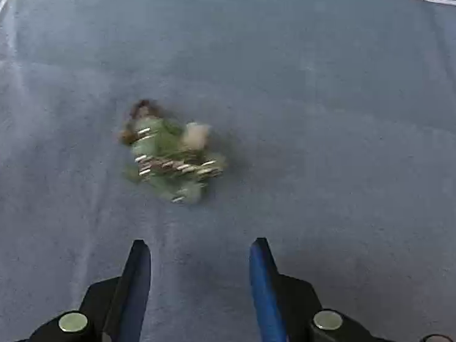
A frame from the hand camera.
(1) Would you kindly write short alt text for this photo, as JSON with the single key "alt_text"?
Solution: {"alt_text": "A blurry cluster of green, brown and cream pieces with shiny accents on a blue-grey cloth, with two gripper fingers below it."}
(2) Estimate the actual length of the green-stone jewelry seen at (x=172, y=154). Give it in millimeters. Leave out the unit.
Solution: 43
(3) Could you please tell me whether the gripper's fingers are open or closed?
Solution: The gripper's fingers are open, with a gap between them.
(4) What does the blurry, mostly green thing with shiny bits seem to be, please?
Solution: It looks like a small bunched-up piece of beaded or stone jewelry, though it is too blurred to be certain.
(5) how wide the green-stone jewelry seen at (x=172, y=154) is (millimeters)? Leave out the unit.
Solution: 29
